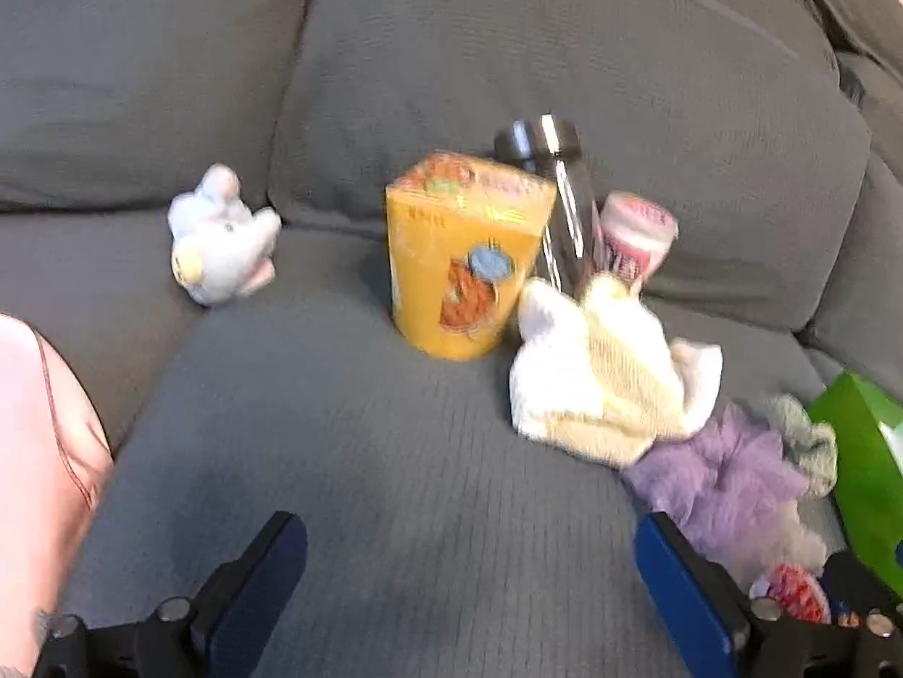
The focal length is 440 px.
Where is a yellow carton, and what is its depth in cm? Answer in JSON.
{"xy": [464, 221], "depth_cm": 21.2}
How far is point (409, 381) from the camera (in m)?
0.25
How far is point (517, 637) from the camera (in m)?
0.16
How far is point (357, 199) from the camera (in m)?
0.36
